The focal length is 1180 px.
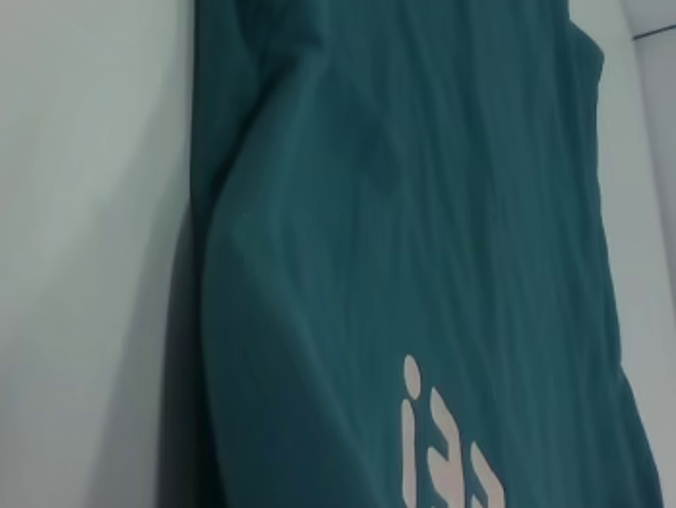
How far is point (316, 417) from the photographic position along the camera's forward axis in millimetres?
235

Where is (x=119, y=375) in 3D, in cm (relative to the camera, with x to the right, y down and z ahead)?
(-3.9, 2.2, 21.1)

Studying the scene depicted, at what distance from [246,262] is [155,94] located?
0.041 m

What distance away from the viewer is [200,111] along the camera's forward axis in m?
0.265

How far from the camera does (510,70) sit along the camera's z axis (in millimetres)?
604

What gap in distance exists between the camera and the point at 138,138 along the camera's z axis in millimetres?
235

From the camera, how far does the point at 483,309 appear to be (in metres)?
0.458

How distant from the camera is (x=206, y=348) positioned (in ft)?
0.768

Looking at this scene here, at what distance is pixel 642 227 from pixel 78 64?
0.819 m

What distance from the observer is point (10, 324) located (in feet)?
0.604

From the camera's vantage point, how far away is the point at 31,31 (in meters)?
0.206

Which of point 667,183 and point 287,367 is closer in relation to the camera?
point 287,367

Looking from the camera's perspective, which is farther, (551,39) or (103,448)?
(551,39)

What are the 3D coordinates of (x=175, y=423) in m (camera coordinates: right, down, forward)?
(-0.031, 0.033, 0.226)

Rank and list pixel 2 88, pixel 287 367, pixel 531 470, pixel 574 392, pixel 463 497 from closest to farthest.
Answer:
pixel 2 88 → pixel 287 367 → pixel 463 497 → pixel 531 470 → pixel 574 392

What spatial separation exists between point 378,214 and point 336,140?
0.118 ft

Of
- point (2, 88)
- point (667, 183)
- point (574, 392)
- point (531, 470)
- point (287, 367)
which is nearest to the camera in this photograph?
point (2, 88)

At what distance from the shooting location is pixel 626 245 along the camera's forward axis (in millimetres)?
883

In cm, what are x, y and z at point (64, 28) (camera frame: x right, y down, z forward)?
(-5.1, -4.2, 21.7)

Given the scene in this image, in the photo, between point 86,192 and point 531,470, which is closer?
point 86,192

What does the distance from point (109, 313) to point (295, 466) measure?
0.048m

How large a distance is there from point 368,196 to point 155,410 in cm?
13.7

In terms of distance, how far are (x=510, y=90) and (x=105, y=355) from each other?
16.49 inches
